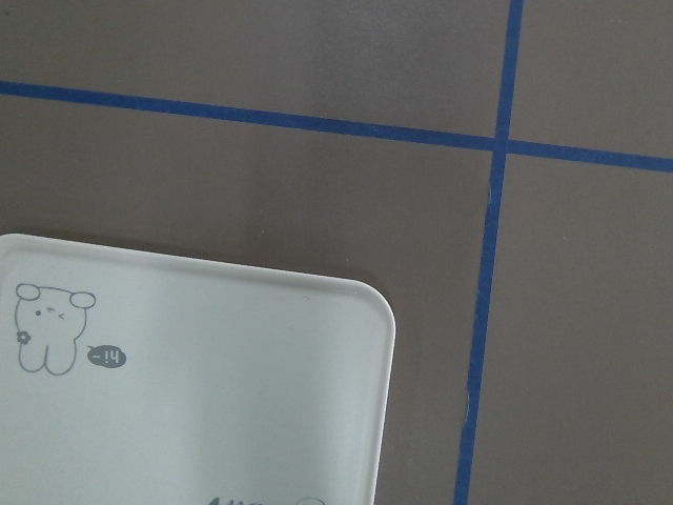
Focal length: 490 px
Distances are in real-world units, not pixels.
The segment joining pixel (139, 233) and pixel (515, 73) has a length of 30 cm.
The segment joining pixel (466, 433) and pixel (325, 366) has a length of 11 cm.
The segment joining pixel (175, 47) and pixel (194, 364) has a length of 24 cm.
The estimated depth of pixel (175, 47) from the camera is 36 cm.
